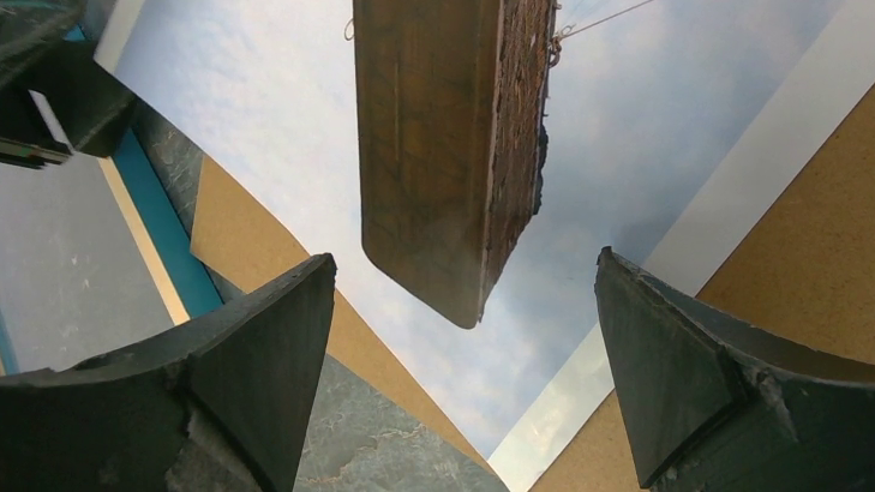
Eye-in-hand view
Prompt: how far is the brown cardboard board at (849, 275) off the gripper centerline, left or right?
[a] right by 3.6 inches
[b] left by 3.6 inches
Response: a

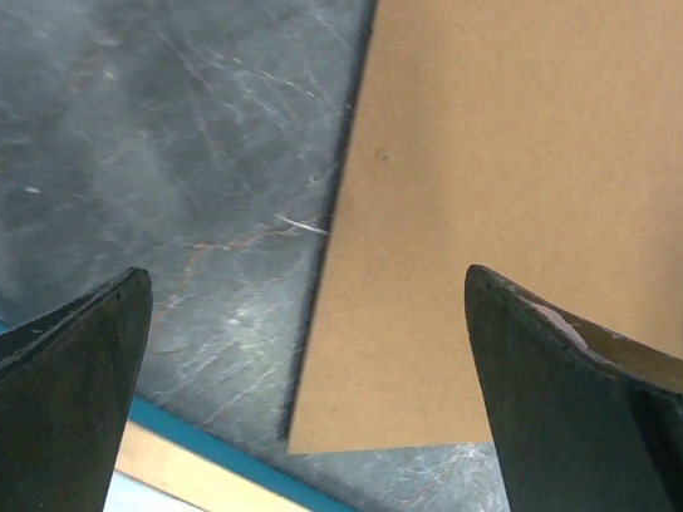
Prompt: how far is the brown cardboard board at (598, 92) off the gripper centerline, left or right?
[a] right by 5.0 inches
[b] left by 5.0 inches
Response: a

